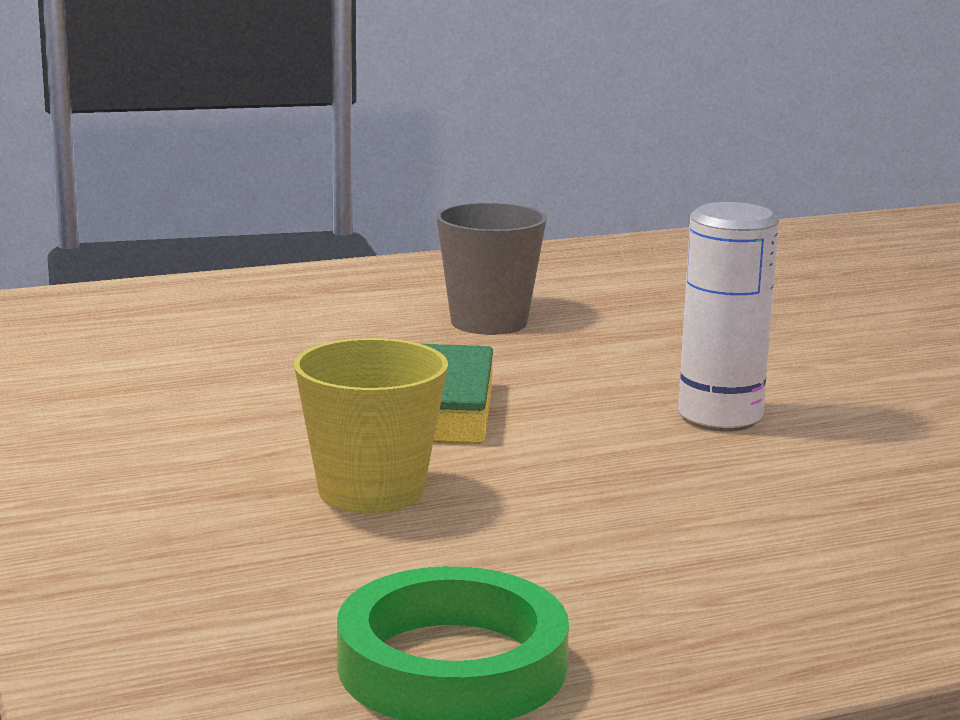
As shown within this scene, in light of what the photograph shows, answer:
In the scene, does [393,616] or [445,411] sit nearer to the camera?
[393,616]

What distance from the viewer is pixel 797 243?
146.2cm

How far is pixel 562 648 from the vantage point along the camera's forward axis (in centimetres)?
74.8

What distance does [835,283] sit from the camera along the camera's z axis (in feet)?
4.434

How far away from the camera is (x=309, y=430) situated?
0.923m

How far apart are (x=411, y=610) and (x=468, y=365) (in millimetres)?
296

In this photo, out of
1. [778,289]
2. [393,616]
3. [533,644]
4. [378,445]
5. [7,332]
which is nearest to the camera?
[533,644]

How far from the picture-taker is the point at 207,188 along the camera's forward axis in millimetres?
3299

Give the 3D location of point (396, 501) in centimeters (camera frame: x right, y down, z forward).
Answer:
(-4.6, 7.7, 92.6)

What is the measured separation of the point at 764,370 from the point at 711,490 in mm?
115

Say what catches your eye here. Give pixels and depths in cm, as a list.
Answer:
- cup (371,425): 89.8 cm

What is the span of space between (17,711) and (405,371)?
1.038ft

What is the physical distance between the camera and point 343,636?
2.448 feet

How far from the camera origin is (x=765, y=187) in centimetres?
360.1

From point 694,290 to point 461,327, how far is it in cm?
24.1

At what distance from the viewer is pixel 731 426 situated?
1.043 m

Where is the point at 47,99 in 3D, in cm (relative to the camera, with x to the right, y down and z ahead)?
(-57.4, -34.6, 225.5)

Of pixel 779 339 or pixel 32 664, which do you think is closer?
pixel 32 664
